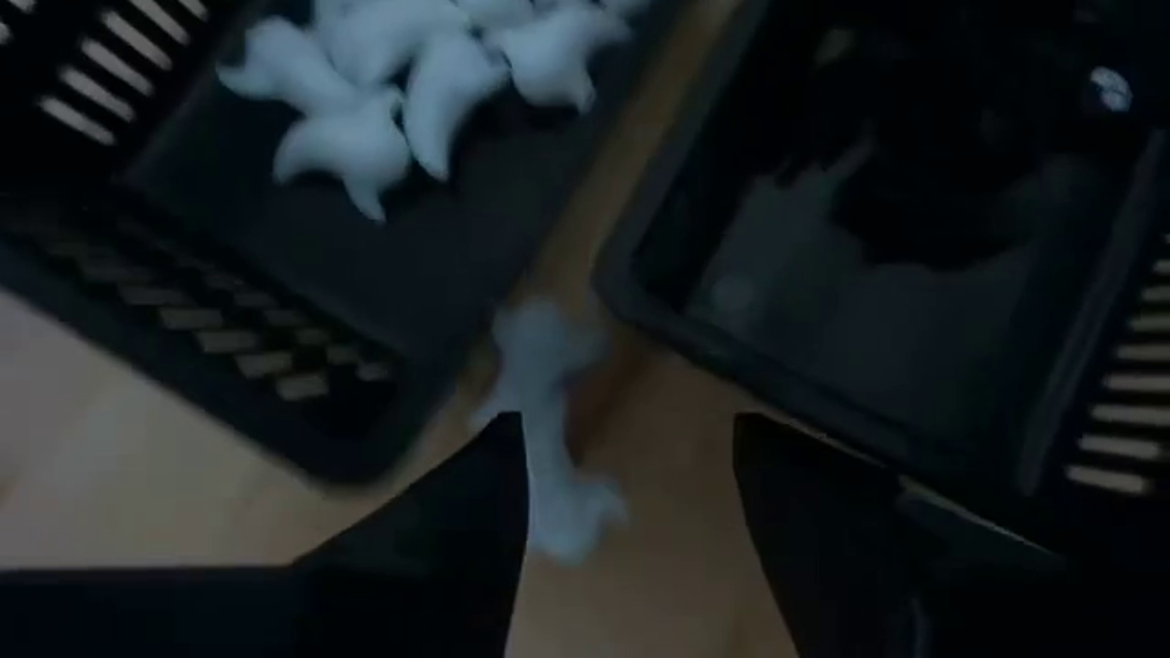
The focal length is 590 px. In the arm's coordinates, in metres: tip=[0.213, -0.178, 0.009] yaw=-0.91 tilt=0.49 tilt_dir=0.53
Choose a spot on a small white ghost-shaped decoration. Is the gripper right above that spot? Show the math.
Small white ghost-shaped decoration: pixel (348, 145)
Where the gripper would land: (629, 435)
Offset right in the image ~ -0.061 m
Offset up in the image ~ 0.063 m
Image right, in the arm's axes = (cos(yaw), sin(yaw)) = (cos(-0.91), sin(-0.91)) = (0.614, -0.790)
Image up, in the arm's axes = (-sin(yaw), cos(yaw)) = (0.790, 0.614)
Move = offset right * image right + offset up * image up = -0.061 * (0.614, -0.790) + 0.063 * (0.790, 0.614) = (0.012, 0.087) m
Target = tip + move = (0.213, -0.178) + (0.012, 0.087) = (0.225, -0.091) m
Distance to move = sqrt(0.012**2 + 0.087**2) = 0.088 m
Lined up (within 0.02 m)? 0.088 >= 0.02, so no
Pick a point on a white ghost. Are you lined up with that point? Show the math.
White ghost: pixel (286, 74)
Where the gripper would land: (629, 435)
Offset right in the image ~ -0.076 m
Offset up in the image ~ 0.080 m
Image right, in the arm's axes = (cos(yaw), sin(yaw)) = (cos(-0.91), sin(-0.91)) = (0.614, -0.790)
Image up, in the arm's axes = (-sin(yaw), cos(yaw)) = (0.790, 0.614)
Move = offset right * image right + offset up * image up = -0.076 * (0.614, -0.790) + 0.080 * (0.790, 0.614) = (0.017, 0.109) m
Target = tip + move = (0.213, -0.178) + (0.017, 0.109) = (0.230, -0.069) m
Distance to move = sqrt(0.017**2 + 0.109**2) = 0.110 m
Lined up (within 0.02 m)? 0.110 >= 0.02, so no
